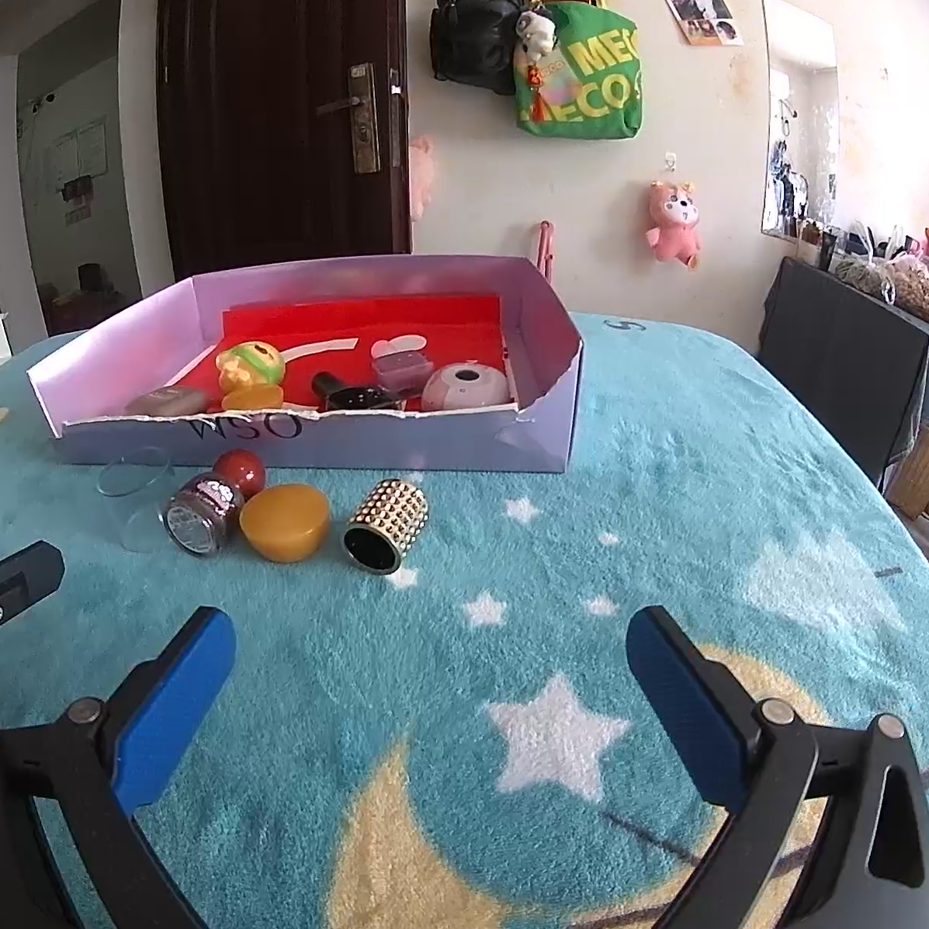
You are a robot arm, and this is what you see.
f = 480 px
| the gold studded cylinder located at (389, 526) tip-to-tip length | 1.5 inches |
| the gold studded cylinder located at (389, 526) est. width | 0.9 inches |
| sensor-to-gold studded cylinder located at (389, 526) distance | 6.5 inches |
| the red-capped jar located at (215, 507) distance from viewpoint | 7.0 inches |
